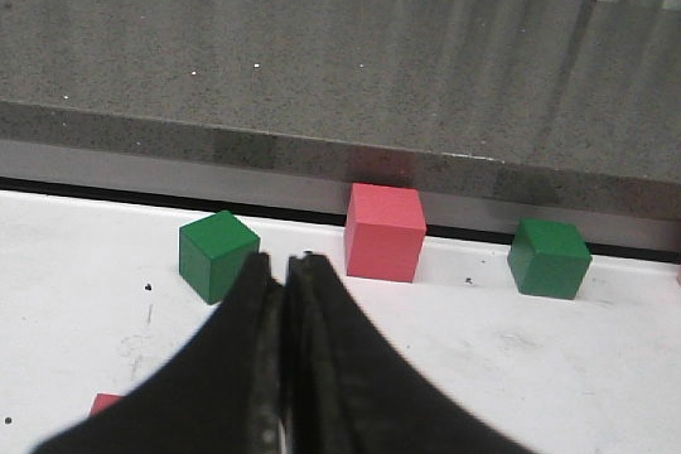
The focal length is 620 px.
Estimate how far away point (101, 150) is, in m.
0.58
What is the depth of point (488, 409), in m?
0.44
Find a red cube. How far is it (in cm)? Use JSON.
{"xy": [386, 228], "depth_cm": 51.1}
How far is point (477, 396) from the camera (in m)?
0.45
